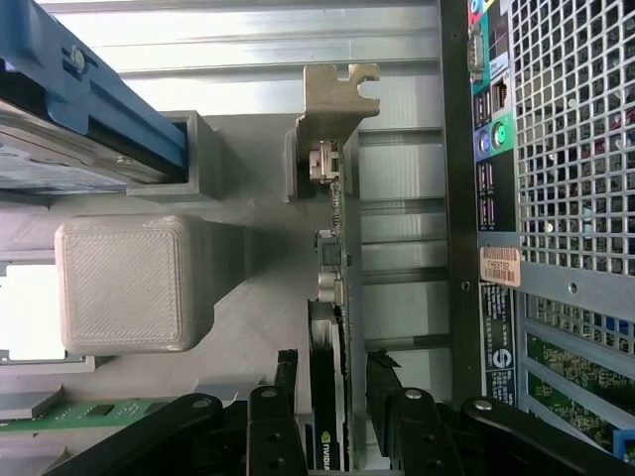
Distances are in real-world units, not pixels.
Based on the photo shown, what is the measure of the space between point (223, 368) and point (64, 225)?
160 mm

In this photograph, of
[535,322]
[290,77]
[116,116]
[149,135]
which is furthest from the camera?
[290,77]

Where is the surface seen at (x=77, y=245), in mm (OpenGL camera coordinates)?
(-47, -1, -77)

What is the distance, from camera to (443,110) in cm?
20.9

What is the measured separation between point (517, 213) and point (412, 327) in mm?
91

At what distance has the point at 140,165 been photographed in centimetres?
14.2

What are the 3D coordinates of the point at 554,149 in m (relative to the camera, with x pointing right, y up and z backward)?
(0.088, 0.035, -0.144)

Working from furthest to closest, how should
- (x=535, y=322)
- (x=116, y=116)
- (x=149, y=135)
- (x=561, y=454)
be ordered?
(x=535, y=322) > (x=149, y=135) > (x=116, y=116) > (x=561, y=454)

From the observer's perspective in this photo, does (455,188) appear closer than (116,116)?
No

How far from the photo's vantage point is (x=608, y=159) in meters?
0.118

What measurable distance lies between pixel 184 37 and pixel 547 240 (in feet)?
0.700

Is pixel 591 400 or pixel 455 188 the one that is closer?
pixel 591 400

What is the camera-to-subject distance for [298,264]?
0.220 meters

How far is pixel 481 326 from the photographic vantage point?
211 mm

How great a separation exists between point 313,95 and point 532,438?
94 mm

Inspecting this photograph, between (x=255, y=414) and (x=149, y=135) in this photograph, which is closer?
(x=255, y=414)

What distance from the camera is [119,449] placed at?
79 millimetres

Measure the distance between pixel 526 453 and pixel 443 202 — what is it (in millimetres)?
160

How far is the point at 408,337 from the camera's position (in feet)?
0.747

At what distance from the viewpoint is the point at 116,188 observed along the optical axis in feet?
0.630

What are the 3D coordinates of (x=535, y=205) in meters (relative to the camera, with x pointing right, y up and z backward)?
(0.089, 0.015, -0.157)

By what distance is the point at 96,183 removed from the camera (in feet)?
0.574

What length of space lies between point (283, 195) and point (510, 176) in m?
0.114
